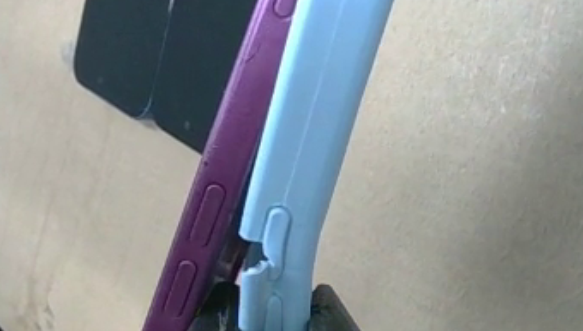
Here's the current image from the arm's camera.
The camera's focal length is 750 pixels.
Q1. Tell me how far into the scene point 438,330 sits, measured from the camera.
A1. About 22.1 cm

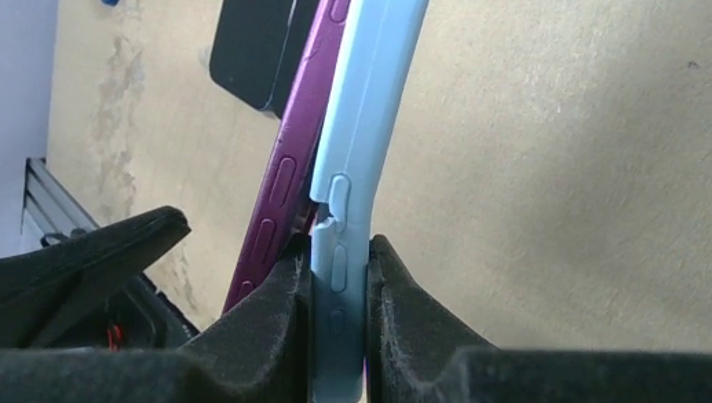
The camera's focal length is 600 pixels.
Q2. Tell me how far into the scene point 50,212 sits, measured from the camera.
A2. About 64.4 cm

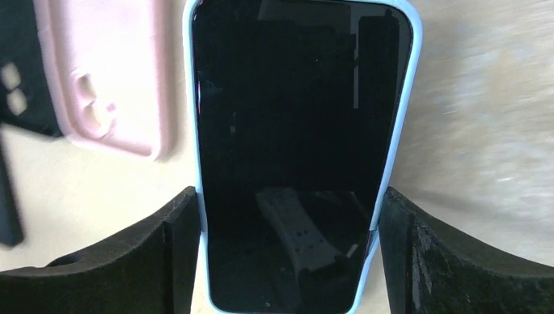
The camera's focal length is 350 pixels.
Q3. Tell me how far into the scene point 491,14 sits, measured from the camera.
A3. About 11.7 cm

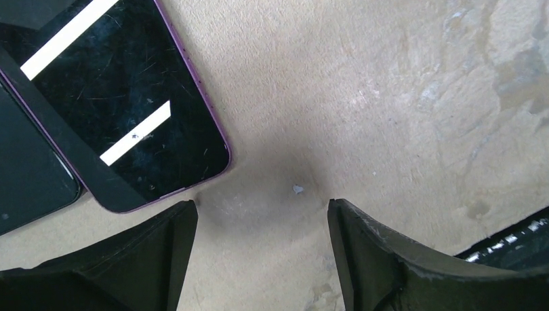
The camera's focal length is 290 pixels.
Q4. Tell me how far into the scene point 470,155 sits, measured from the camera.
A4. About 15.4 cm

